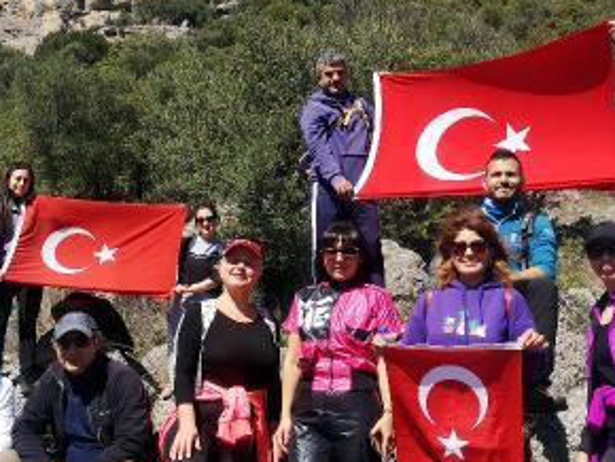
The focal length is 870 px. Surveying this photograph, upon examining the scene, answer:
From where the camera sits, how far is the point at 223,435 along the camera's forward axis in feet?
14.0

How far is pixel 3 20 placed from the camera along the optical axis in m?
75.1

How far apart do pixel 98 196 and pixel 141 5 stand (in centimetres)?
5553

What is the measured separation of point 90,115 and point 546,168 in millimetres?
14554

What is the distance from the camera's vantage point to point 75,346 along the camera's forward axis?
4611 mm

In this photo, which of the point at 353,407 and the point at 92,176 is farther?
the point at 92,176

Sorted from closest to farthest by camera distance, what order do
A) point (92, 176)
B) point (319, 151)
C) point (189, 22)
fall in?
point (319, 151), point (92, 176), point (189, 22)

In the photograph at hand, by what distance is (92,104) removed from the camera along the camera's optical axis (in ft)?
62.7

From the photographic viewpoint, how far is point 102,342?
188 inches

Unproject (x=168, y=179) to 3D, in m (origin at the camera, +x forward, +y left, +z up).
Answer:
(15.58, 2.50, 0.94)

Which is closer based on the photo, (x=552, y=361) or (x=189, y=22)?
(x=552, y=361)

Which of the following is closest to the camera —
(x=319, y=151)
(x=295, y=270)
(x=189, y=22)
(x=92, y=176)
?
(x=319, y=151)

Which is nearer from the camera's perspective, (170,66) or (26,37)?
(170,66)

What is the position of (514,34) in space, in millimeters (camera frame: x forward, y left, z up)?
(31981, -7631, 7245)

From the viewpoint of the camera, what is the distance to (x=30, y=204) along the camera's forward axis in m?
6.94

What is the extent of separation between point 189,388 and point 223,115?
10.5 metres

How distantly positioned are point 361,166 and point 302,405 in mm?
2137

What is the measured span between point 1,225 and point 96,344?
8.61 feet

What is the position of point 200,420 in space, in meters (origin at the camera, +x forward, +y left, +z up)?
(4.35, 0.53, -0.95)

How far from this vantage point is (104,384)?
469 cm

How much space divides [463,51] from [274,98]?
20.6 feet

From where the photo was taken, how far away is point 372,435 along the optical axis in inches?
163

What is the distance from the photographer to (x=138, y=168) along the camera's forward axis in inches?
743
